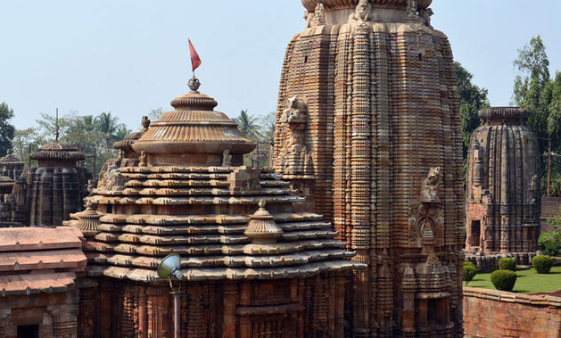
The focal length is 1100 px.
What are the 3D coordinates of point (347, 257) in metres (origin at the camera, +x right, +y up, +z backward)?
(1.66, -2.19, -27.38)

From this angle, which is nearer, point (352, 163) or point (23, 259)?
point (23, 259)

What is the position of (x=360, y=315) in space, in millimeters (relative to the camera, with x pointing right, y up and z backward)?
(2204, -4016, -30252)

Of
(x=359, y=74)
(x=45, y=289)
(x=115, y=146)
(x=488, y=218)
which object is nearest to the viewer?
(x=45, y=289)

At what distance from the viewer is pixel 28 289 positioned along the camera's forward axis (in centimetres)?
2434

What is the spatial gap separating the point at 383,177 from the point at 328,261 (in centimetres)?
444

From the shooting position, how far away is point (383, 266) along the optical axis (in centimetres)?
3056

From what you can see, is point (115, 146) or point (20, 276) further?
point (115, 146)

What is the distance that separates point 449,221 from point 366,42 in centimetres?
567

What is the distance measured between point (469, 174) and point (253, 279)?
35216mm

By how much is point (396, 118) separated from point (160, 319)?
9.54 m

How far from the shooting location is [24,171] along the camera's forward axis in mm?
52311

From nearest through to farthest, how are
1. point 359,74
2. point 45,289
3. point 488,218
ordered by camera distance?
point 45,289 < point 359,74 < point 488,218

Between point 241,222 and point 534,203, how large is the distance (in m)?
34.8

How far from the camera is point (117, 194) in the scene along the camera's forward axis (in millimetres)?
26953

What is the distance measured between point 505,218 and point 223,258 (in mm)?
34360

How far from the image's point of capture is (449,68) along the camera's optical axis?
1263 inches

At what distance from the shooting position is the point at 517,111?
57253 mm

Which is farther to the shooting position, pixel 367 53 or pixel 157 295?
pixel 367 53

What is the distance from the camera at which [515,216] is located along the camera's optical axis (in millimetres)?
57202

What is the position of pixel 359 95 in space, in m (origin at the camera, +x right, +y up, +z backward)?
(2.19, 2.02, -30.51)

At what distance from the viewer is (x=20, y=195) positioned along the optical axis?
48.4 metres

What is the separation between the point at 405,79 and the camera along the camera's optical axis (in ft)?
100
